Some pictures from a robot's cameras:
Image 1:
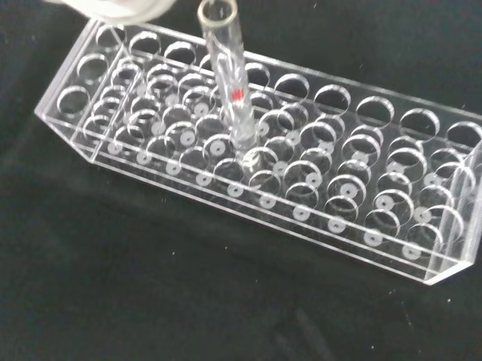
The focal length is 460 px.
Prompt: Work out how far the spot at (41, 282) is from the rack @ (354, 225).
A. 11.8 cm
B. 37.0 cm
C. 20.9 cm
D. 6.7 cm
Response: C

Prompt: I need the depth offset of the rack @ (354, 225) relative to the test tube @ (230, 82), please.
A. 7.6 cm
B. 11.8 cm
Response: A

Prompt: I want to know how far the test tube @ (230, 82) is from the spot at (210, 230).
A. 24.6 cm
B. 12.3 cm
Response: B

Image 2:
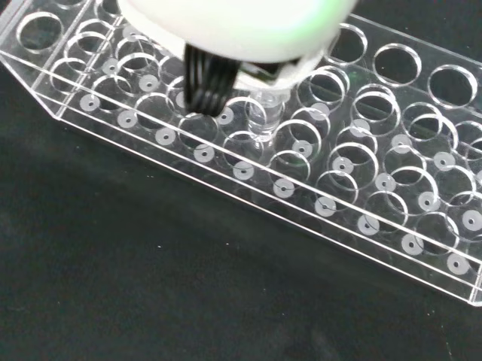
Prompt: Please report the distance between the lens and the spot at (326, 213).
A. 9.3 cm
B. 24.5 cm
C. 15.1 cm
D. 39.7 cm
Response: B

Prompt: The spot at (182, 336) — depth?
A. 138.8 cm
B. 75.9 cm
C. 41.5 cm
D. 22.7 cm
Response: D

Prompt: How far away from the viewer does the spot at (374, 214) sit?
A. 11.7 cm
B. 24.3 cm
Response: B

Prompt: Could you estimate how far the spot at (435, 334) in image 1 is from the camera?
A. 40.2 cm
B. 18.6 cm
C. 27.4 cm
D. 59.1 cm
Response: C

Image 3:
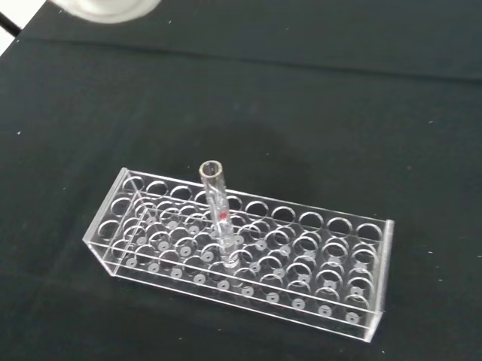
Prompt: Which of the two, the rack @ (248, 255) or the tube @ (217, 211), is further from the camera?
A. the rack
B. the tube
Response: A

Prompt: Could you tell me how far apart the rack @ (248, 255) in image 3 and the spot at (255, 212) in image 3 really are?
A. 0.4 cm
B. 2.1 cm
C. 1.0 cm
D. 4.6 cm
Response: D

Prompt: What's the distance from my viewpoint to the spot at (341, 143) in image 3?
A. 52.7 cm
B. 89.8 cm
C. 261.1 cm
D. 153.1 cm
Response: A

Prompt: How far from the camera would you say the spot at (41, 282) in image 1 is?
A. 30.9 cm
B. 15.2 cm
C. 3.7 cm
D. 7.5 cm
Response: A

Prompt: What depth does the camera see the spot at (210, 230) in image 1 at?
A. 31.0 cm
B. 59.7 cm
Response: A

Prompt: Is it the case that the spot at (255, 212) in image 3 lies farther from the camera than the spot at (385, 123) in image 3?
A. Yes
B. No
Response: B

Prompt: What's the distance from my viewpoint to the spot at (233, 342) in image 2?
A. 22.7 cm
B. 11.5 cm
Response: A

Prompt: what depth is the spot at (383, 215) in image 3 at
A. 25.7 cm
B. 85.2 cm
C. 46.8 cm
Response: C

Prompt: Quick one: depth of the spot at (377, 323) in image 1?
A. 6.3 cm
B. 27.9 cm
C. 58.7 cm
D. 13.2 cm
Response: B

